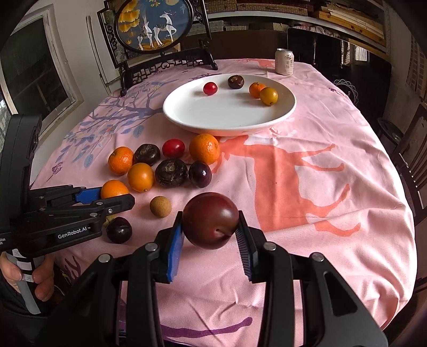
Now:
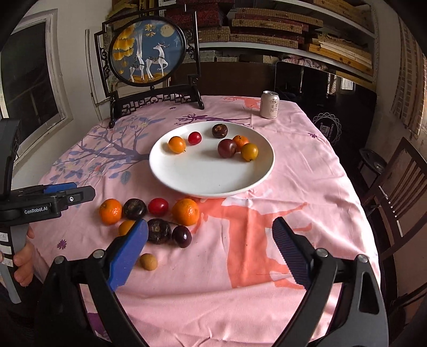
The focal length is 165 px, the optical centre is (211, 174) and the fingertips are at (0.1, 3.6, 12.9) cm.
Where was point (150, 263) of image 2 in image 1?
[162, 206]
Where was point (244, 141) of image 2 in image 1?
[262, 87]
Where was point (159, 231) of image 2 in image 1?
[173, 170]
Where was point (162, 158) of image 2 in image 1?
[176, 103]
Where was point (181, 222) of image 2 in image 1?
[199, 159]
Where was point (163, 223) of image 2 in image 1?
[178, 161]
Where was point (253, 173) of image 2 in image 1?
[274, 113]
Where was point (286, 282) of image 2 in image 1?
[328, 225]
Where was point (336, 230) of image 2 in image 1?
[369, 175]
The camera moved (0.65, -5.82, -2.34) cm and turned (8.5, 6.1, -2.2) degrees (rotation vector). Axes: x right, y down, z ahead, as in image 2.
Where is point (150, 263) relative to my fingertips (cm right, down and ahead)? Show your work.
In image 1: (162, 206)
Lens distortion: too large to triangulate
Estimated depth ≈ 18.0 cm
Right of the camera ≈ -7.9 cm
Down from the camera ≈ 11.6 cm
Offset = (right, down, depth) - fingertips = (-7.9, 11.6, 18.0) - (0.1, 3.6, 12.9) = (-8.0, 8.0, 5.1) cm
Between the fingers? no
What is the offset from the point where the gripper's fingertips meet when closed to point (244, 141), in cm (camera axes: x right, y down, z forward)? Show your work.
In image 1: (262, 87)
Lens distortion: too large to triangulate
Estimated depth ≈ 35.1 cm
Right of the camera ≈ 7.3 cm
Down from the camera ≈ -7.1 cm
Offset = (right, down, depth) - fingertips = (7.3, -7.1, 35.1) - (0.1, 3.6, 12.9) = (7.2, -10.7, 22.2) cm
Between the fingers? no
